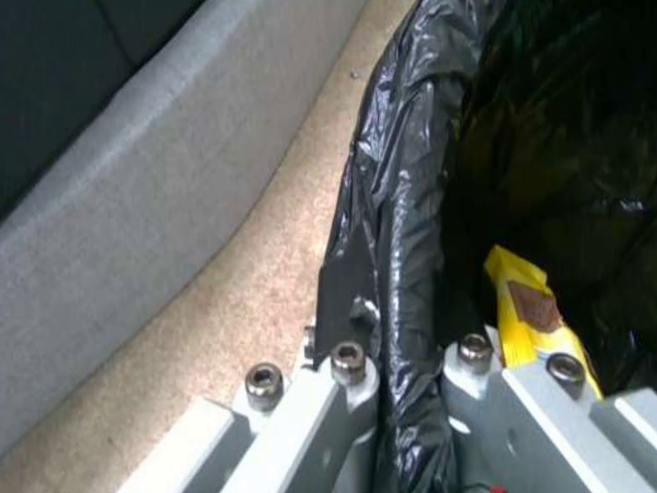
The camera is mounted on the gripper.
Which of these two is further from the camera: pixel 287,62, pixel 464,56?
pixel 287,62

Which of these two is further from the camera: pixel 47,171, pixel 91,347?
pixel 91,347

please estimate depth for pixel 30,465
In cm, please.
43.8 cm

What's the distance to pixel 115,297 from the camera position? In cm, please.
42.2 cm

I want to know how far pixel 178,361 is from the camera. In cm, please.
45.5 cm

Pixel 30,465 from pixel 464,56, distance? In cm, please.
53.3 cm

